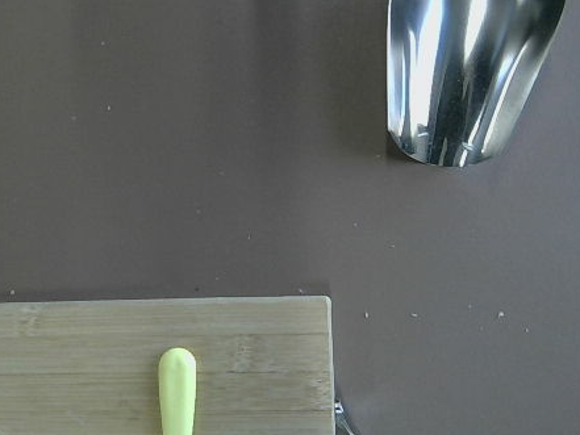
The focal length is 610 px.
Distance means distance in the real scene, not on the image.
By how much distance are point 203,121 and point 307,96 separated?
2.68 inches

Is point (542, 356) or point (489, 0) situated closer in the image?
point (489, 0)

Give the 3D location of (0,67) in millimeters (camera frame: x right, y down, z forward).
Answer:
(-191, -99, 399)

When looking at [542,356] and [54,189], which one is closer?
[542,356]

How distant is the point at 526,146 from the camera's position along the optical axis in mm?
366

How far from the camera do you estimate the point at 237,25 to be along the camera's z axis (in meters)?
0.384

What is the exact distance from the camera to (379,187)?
375mm

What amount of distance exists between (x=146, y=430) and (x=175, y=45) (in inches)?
9.42

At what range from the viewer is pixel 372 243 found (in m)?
0.376

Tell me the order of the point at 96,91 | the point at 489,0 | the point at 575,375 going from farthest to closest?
1. the point at 96,91
2. the point at 575,375
3. the point at 489,0

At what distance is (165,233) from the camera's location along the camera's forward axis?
38.9 centimetres

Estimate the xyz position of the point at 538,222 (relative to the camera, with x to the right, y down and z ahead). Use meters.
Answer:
(0.150, 0.003, 0.366)

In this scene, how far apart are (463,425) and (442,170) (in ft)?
0.506

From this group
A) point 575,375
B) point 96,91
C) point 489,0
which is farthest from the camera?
point 96,91

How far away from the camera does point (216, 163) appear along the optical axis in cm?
38.5

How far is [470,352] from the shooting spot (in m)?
0.370

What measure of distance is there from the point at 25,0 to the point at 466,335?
0.355 meters

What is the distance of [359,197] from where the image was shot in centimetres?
37.7

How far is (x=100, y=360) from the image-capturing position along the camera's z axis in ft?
1.234

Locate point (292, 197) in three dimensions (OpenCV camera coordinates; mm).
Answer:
(2, -12, 381)

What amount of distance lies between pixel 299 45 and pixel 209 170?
0.320 feet

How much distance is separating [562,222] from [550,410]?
0.112 m

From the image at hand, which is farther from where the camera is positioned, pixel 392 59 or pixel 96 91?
pixel 96 91
